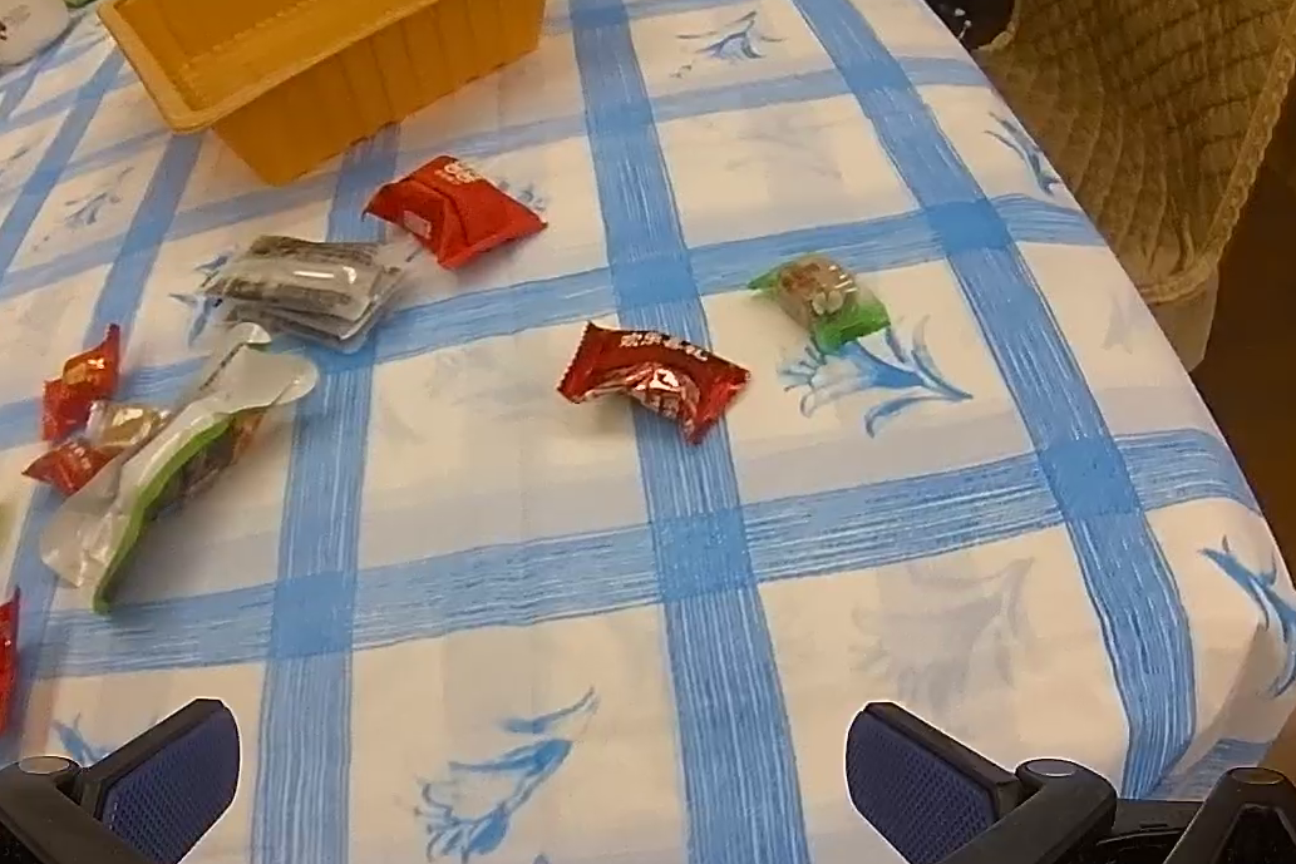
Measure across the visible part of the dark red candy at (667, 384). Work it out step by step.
True span: about 5.2 cm
Edges: (574, 352), (730, 406)
Span in pixels = sqrt((730 - 574)^2 + (406 - 352)^2) = 165 px
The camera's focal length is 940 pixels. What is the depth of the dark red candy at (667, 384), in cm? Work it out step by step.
Depth = focal length * true span / span in pixels = 940 * 5.2 / 165 = 29.6 cm
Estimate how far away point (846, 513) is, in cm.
25.6
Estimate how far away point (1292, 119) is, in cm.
56.0
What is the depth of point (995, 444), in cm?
25.7
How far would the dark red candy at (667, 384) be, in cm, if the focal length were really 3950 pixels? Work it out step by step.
Depth = focal length * true span / span in pixels = 3950 * 5.2 / 165 = 124.5 cm
